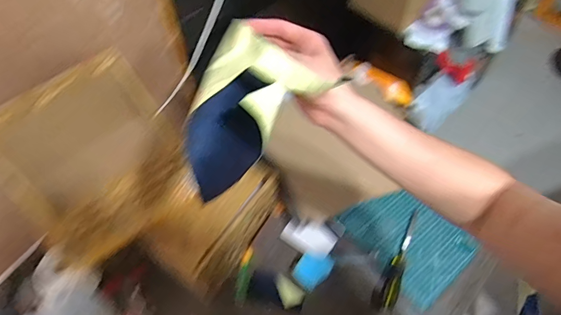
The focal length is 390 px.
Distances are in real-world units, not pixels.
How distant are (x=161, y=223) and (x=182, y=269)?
0.359ft

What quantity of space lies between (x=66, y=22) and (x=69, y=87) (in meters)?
0.104

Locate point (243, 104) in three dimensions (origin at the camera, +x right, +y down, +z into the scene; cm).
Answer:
(-3.0, -4.3, 32.2)

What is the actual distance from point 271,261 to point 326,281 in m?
0.129

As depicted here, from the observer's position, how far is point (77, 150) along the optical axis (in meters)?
0.629

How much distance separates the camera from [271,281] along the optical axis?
2.693ft

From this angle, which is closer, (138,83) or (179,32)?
(138,83)

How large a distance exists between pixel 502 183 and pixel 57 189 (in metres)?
0.624

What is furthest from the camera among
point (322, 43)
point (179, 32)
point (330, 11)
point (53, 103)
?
point (330, 11)

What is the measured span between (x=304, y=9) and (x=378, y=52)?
31.4cm

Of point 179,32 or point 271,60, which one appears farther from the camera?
point 179,32

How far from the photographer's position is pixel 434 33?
1.147 m

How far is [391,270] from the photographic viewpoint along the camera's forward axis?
83.0 cm

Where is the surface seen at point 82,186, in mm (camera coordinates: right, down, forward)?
(-311, 47, 643)

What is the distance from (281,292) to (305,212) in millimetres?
177

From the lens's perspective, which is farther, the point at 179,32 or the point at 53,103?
the point at 179,32

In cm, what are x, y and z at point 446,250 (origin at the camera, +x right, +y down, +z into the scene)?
(37.3, 20.9, 85.2)

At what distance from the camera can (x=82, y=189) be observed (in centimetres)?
64.4

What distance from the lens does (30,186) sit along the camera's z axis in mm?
595

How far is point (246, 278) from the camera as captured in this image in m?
0.810

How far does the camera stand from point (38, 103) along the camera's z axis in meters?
0.591

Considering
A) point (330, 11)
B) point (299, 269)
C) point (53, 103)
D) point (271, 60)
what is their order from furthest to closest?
point (330, 11) > point (299, 269) > point (53, 103) > point (271, 60)

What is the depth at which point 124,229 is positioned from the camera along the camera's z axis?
680 mm
